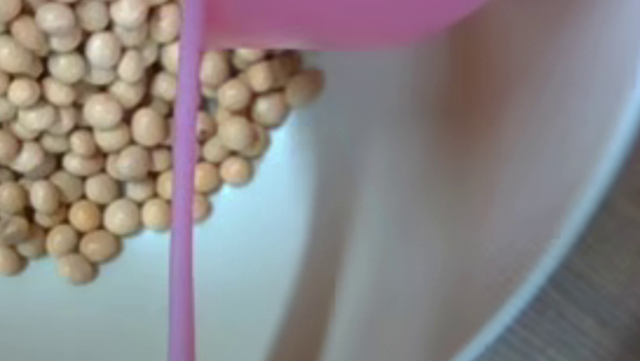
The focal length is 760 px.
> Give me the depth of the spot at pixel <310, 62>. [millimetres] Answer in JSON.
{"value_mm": 151}
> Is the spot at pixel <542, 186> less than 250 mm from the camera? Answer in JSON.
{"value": true}
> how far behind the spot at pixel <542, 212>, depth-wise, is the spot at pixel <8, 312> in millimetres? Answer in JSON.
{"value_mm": 30}
